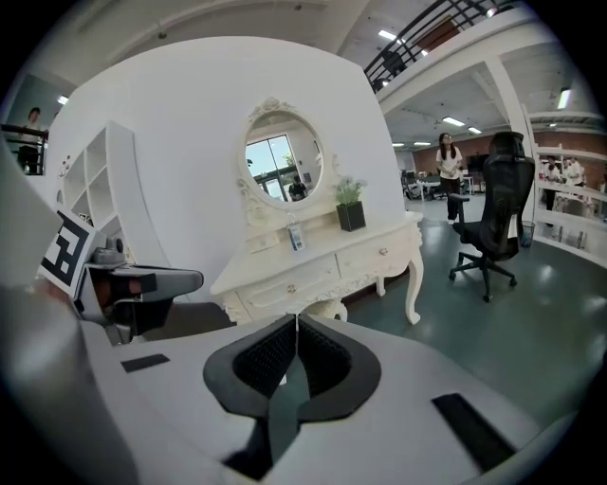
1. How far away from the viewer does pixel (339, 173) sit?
86.9 cm
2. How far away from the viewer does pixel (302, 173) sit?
84.4 cm
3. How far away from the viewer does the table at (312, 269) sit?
53.3 cm
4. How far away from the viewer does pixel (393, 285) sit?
123.7 cm
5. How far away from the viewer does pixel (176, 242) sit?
75.0 cm
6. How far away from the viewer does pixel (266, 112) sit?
66.4 cm
